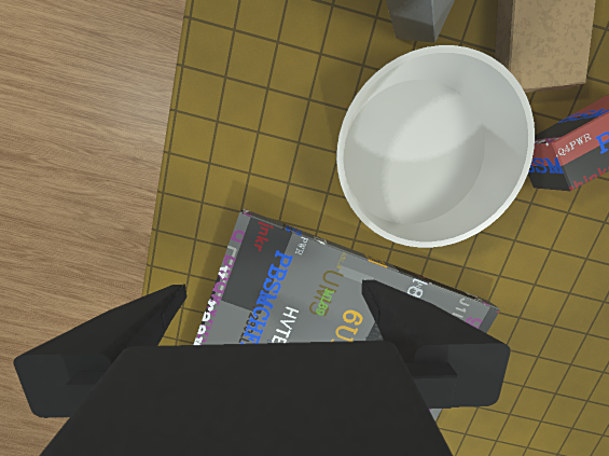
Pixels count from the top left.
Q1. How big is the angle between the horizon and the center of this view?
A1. about 77°

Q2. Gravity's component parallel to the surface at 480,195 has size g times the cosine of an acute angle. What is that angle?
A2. about 12°

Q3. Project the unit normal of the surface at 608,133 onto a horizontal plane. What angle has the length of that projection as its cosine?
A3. about 90°

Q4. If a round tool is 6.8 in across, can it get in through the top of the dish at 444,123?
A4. nope

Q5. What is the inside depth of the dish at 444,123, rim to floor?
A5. about 1.1 in

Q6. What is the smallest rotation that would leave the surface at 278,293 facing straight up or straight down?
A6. about 0°

